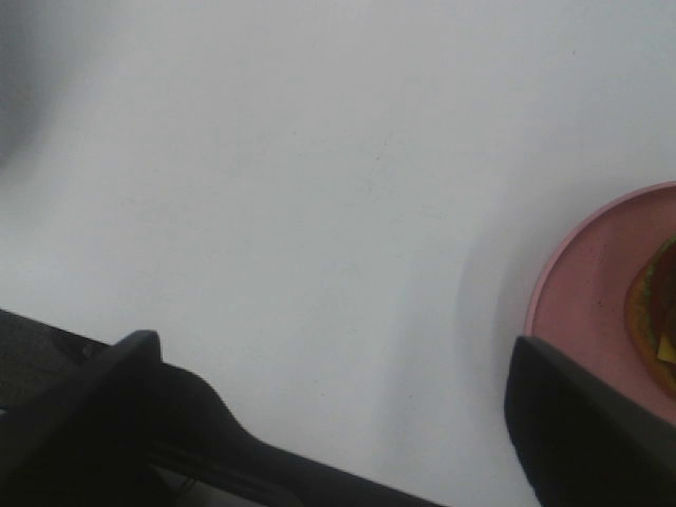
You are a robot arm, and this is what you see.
burger in frame ... yep
pixel (x=495, y=439) camera depth ... 306 millimetres
pixel of the round pink plate ... (x=592, y=285)
